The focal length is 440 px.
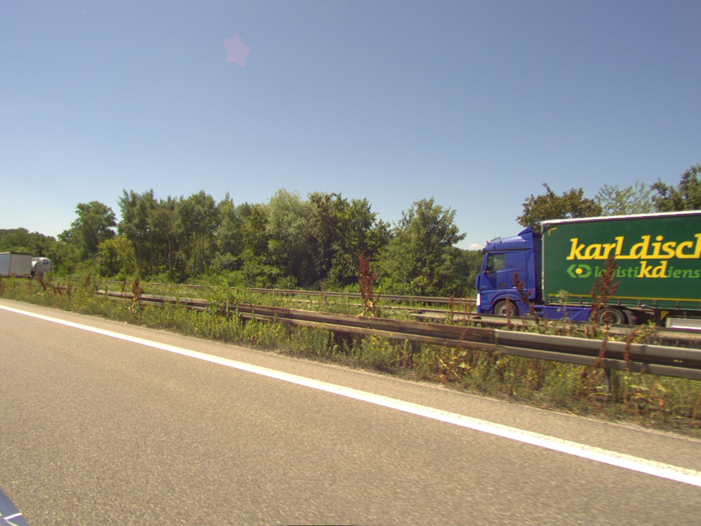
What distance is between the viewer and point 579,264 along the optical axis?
1696 cm

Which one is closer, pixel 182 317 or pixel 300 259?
pixel 182 317

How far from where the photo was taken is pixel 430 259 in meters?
32.7

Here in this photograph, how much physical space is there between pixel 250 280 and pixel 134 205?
3038 centimetres

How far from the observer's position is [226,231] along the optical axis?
55.1m

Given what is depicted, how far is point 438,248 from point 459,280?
110 inches

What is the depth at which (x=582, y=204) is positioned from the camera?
2709 cm

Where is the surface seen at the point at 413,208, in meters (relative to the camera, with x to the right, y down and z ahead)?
(4.80, -4.02, 33.57)

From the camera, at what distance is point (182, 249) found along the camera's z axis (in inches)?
2457

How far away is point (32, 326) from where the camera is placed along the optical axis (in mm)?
11460

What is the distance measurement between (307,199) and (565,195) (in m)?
25.0

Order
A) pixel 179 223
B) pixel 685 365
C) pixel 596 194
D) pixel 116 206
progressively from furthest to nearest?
pixel 116 206 > pixel 179 223 > pixel 596 194 > pixel 685 365

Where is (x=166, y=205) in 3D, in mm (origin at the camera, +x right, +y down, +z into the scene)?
(-27704, -8437, 64161)

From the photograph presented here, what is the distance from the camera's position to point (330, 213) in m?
41.2

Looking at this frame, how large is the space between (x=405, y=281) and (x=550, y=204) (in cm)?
1157

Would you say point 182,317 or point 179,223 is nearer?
point 182,317

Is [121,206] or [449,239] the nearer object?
[449,239]

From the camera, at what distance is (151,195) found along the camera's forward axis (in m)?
61.9

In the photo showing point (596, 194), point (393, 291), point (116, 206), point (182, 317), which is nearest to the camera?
point (182, 317)

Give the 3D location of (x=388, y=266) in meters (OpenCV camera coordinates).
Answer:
(3.05, 0.26, 35.20)

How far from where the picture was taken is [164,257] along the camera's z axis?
68.5 meters

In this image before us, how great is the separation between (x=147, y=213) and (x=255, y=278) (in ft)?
86.1

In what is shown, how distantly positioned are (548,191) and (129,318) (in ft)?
83.9
